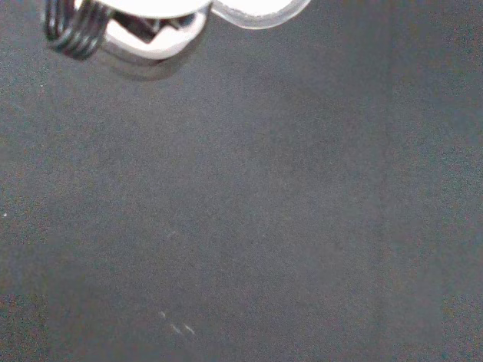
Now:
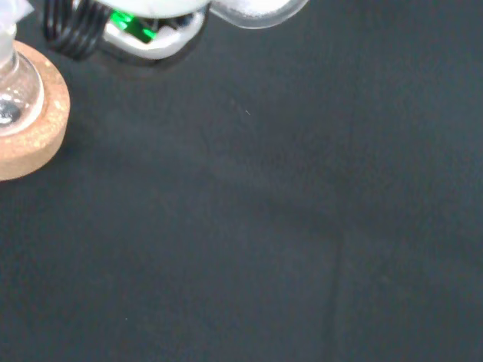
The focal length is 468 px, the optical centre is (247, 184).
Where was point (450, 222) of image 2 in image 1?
out of view
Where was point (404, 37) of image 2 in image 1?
[456, 142]
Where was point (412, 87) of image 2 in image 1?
[479, 221]
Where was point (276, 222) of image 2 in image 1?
out of view
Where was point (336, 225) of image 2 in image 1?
out of view
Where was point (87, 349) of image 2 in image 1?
out of view
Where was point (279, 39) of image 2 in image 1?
[250, 190]
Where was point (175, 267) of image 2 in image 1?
out of view
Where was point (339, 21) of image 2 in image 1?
[349, 139]
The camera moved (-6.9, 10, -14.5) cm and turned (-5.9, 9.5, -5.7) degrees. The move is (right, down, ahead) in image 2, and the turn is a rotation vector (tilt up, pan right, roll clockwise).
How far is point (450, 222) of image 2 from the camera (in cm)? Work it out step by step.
In image 1: out of view, so can't triangulate
Depth by eye ≈ 41.9 cm
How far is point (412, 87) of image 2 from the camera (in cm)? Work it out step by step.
In image 1: (479, 221)
Lens distortion: small
Without the rotation = (479, 221) rotated by (5.9, -9.5, 5.7) degrees = (386, 189)
Parallax in y = 189 - 87 = 102 px
Pixels from centre = 189 - 184 = 5 px
Depth = (focal length · move down - pixels from centre · move ahead) / parallax = (468 · 10 - 5 · (-14.5)) / 102 = (4680 - (-72.5)) / 102 = 4752.5 / 102 = 46.6 cm
